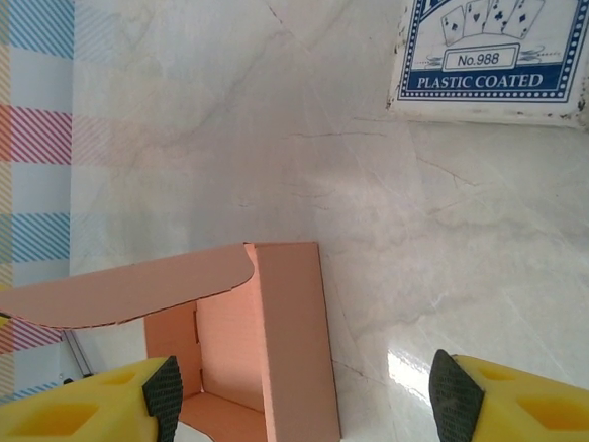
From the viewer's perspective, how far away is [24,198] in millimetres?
661

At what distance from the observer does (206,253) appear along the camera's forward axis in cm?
17.9

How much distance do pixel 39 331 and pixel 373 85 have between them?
809mm

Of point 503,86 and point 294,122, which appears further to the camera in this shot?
point 294,122

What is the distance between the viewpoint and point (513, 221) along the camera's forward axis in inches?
5.17

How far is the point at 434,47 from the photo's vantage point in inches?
5.15

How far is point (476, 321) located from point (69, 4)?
2.453 ft

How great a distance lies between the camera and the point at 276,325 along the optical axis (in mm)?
177

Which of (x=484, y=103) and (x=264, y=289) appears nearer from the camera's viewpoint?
(x=484, y=103)

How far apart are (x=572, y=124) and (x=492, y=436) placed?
0.274 feet

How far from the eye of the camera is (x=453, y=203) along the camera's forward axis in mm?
148

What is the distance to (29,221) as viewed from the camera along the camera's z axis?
26.53 inches

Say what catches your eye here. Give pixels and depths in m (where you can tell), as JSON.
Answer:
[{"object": "paper box", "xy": [284, 348], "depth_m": 0.179}, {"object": "lid", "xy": [122, 287]}]

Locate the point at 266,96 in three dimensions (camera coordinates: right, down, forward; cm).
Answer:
(-1.7, -7.3, 23.5)

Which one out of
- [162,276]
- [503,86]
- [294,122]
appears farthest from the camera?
[294,122]

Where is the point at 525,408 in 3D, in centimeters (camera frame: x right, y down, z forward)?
(4.0, 3.2, 6.7)

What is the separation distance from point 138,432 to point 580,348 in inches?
4.88

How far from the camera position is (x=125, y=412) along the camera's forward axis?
2.60 inches
